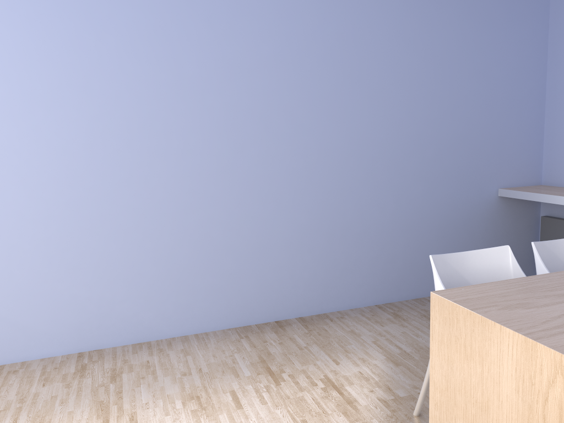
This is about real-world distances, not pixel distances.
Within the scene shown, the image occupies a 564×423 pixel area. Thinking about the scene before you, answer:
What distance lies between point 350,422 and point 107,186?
6.51 feet

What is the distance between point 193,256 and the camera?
3313mm

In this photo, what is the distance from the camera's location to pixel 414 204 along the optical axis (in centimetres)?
382

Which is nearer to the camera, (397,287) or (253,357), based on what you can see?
(253,357)

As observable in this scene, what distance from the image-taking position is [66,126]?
2.96 m

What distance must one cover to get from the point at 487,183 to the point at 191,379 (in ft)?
9.20

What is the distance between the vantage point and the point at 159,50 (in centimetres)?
307

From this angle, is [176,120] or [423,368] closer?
[423,368]

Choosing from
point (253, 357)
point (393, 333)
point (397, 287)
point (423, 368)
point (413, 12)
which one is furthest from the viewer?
point (397, 287)

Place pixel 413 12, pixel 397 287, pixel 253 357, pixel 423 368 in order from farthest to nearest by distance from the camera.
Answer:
1. pixel 397 287
2. pixel 413 12
3. pixel 253 357
4. pixel 423 368

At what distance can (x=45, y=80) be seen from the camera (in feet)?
9.48

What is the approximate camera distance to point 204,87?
10.5 feet

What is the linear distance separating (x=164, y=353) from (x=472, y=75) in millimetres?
3073

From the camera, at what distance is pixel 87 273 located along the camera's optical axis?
3108 mm

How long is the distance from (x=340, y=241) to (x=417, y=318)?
0.78m

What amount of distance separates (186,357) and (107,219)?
100 centimetres

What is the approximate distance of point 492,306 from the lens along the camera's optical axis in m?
1.72

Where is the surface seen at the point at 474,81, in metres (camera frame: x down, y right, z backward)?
(-1.03, 1.52, -3.85)

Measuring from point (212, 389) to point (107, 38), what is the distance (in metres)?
2.15

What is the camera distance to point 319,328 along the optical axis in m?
3.41

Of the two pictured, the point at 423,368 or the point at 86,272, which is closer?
the point at 423,368

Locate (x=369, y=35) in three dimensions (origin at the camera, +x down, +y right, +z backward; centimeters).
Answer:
(-127, 63, -351)

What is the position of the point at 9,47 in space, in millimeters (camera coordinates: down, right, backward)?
(-942, -1568, -2807)
